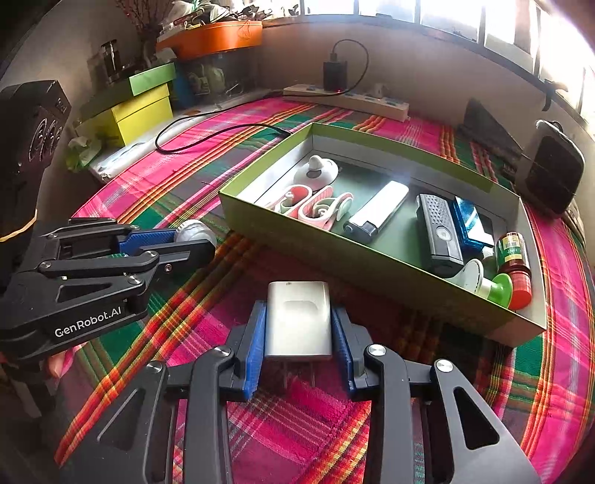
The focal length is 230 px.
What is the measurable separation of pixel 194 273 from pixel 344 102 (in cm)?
40.5

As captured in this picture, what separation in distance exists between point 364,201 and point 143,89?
0.463 meters

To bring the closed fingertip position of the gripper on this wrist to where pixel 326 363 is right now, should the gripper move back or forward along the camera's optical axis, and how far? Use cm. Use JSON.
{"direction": "back", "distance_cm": 1.8}

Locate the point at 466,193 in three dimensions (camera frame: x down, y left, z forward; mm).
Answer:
(-58, -174, 181)

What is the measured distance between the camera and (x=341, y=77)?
0.358m

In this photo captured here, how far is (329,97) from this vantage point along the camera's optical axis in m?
0.375

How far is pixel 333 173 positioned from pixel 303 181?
2.6cm

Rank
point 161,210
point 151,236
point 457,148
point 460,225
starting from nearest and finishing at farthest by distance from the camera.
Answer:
1. point 151,236
2. point 460,225
3. point 161,210
4. point 457,148

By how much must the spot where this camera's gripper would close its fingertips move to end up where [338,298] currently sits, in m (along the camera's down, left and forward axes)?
(-0.007, -0.025, 0.006)

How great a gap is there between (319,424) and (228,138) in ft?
1.097

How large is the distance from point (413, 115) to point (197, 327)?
20.16 inches

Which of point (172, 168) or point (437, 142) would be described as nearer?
point (172, 168)

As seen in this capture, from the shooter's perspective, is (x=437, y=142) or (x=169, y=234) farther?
(x=437, y=142)

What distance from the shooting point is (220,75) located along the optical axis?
40.9 cm

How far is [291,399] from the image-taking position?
10.0 centimetres

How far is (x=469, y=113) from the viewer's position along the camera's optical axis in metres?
0.305

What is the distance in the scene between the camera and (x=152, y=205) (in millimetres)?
204

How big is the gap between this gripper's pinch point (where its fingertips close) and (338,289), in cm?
3.0

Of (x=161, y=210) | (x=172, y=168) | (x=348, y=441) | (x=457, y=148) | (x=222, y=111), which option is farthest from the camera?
(x=222, y=111)

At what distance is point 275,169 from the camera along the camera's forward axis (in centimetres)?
19.8

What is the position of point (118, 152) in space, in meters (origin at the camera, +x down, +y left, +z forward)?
(-0.197, 0.358, 0.327)

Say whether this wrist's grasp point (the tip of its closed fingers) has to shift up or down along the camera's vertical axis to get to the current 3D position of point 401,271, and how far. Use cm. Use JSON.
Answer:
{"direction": "up", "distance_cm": 2.6}

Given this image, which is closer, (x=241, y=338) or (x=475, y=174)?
(x=241, y=338)

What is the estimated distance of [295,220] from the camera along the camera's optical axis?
0.410 feet

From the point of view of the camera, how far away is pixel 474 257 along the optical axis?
0.146m

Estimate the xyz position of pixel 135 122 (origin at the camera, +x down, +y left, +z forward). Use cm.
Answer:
(-26.7, 33.5, 33.5)

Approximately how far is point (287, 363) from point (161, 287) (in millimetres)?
103
